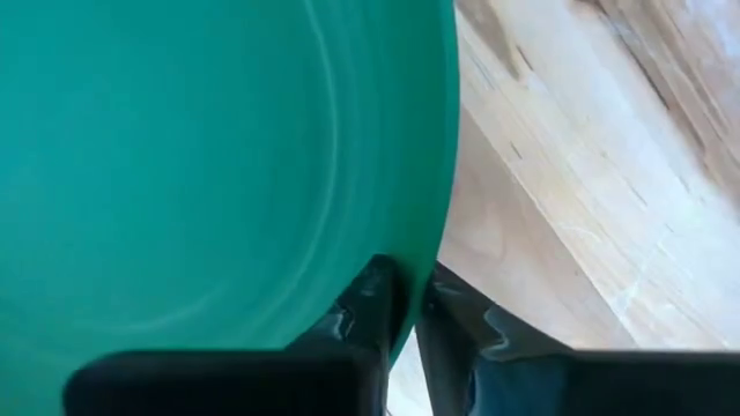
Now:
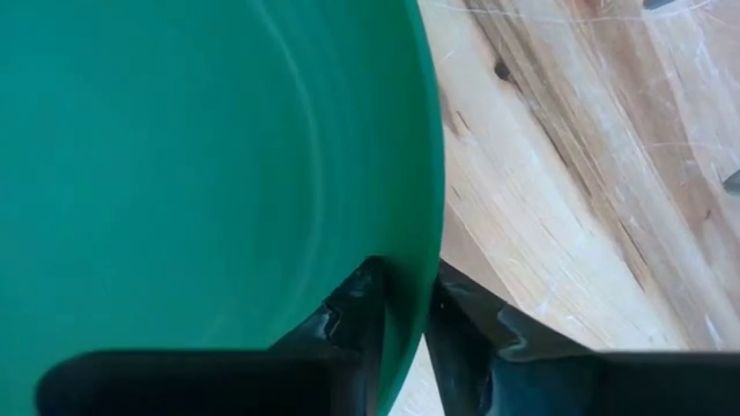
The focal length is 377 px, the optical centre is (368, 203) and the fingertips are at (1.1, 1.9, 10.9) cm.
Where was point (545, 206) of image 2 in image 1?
[635, 163]
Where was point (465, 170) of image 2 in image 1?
[526, 121]
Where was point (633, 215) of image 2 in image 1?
out of view
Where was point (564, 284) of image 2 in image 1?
[661, 265]
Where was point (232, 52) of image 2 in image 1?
out of view
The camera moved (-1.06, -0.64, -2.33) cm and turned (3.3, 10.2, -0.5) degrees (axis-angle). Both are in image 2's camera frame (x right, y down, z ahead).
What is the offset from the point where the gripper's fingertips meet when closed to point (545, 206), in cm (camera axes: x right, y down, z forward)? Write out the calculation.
In image 1: (635, 163)
Lens distortion: small
Corrected for the turn = (635, 163) rotated by (-3.3, -10.2, 0.5) degrees = (544, 190)
Shift in y = 190 - 206 = -16 px
Pixels from centre = 190 - 203 = -13 px
Depth = (focal length × move down - pixels from centre × move ahead) / shift = (377 × (-0.64) - (-13) × (-2.33)) / (-16) = (-241.28 - 30.29) / (-16) = -271.57 / (-16) = 17.0 cm
Right of the camera = (x - centre x) × depth / focal length = (545 - 368) × 17.0 / 377 = 8.0 cm
Down from the camera = (y - centre y) × depth / focal length = (206 - 203) × 17.0 / 377 = 0.1 cm
From the fingertips = (right, down, depth) - fingertips = (8.0, 0.1, 17.0) - (1.1, 1.9, 10.9) = (6.9, -1.8, 6.1) cm
Between the fingers? no
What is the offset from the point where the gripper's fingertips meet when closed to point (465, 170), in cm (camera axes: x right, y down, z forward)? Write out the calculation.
In image 1: (526, 121)
Lens distortion: small
Corrected for the turn = (526, 121) rotated by (-3.3, -10.2, 0.5) degrees = (451, 148)
Shift in y = 148 - 170 = -22 px
Pixels from centre = 148 - 203 = -55 px
Depth = (focal length × move down - pixels from centre × move ahead) / shift = (377 × (-0.64) - (-55) × (-2.33)) / (-22) = (-241.28 - 128.15) / (-22) = -369.43 / (-22) = 16.8 cm
Right of the camera = (x - centre x) × depth / focal length = (465 - 368) × 16.8 / 377 = 4.3 cm
Down from the camera = (y - centre y) × depth / focal length = (170 - 203) × 16.8 / 377 = -1.5 cm
From the fingertips = (right, down, depth) - fingertips = (4.3, -1.5, 16.8) - (1.1, 1.9, 10.9) = (3.2, -3.4, 5.9) cm
Between the fingers? no
